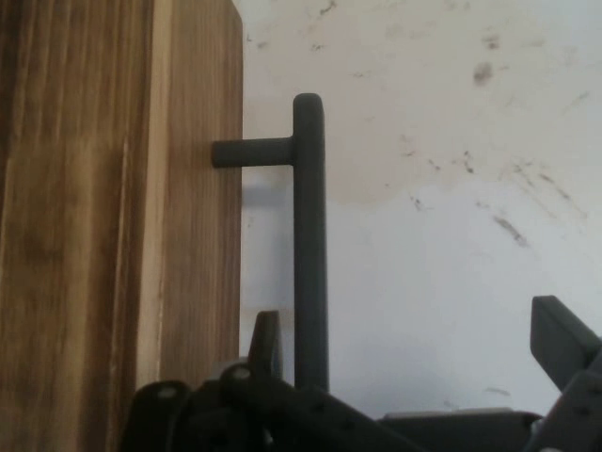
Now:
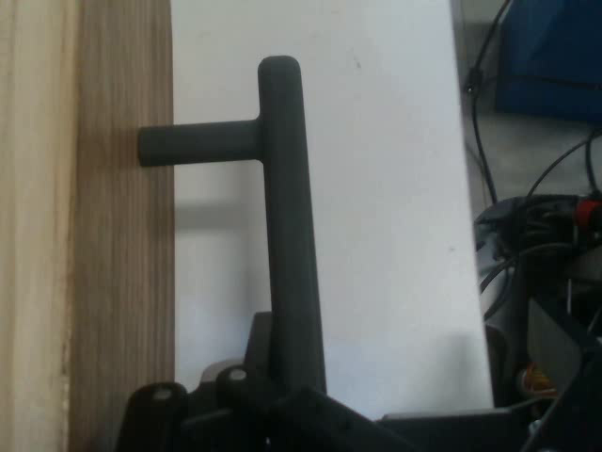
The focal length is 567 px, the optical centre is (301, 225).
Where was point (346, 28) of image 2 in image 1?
out of view
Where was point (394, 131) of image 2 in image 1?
out of view
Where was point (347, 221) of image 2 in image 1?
out of view
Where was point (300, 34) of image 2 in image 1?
out of view
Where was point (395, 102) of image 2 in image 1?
out of view
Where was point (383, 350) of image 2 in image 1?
out of view
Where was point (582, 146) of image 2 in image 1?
out of view
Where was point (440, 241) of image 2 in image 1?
out of view
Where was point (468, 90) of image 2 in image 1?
out of view
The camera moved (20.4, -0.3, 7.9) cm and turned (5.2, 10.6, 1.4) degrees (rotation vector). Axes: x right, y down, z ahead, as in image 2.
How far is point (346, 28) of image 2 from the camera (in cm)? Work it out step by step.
Same point in image 1: out of view, so can't triangulate
Depth by eye: about 27.6 cm
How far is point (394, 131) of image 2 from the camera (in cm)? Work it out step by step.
Same point in image 1: out of view, so can't triangulate
Depth by eye: about 26.3 cm
